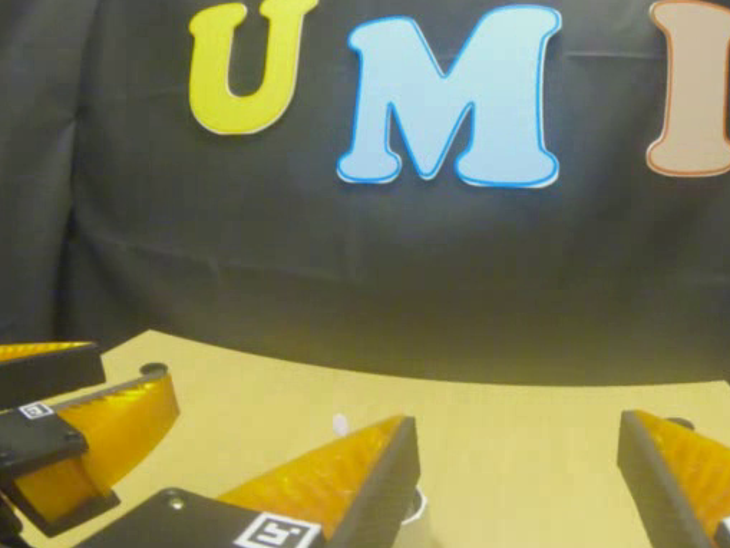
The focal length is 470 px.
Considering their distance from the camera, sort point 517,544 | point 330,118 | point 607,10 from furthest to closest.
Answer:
point 330,118 > point 607,10 > point 517,544

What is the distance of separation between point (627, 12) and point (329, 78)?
1.667ft

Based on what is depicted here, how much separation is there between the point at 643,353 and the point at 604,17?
0.62m

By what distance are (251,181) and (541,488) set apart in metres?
0.73

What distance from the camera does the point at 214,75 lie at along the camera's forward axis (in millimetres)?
828

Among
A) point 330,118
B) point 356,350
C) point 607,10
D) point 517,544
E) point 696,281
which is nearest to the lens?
point 517,544

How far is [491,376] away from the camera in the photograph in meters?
0.75

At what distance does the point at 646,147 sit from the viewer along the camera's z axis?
21.12 inches

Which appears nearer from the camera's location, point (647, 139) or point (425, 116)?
point (647, 139)

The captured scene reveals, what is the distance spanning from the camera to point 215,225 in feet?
2.88

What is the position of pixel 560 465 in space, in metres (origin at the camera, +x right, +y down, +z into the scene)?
(0.218, 0.278, 0.490)

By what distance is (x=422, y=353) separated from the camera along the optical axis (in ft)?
2.55

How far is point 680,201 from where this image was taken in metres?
0.55

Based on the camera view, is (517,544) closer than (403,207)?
Yes

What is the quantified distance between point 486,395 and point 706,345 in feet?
1.26

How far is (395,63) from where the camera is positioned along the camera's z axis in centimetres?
66.8

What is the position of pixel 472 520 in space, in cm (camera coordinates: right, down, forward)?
(8.7, 29.9, 41.8)

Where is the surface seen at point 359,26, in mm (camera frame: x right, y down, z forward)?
(-41, -470, 690)

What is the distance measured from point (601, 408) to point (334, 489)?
2.106 feet

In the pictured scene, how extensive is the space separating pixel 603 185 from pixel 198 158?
29.69 inches

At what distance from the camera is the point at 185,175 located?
2.912 ft

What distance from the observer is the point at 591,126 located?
0.56m

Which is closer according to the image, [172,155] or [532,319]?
[532,319]
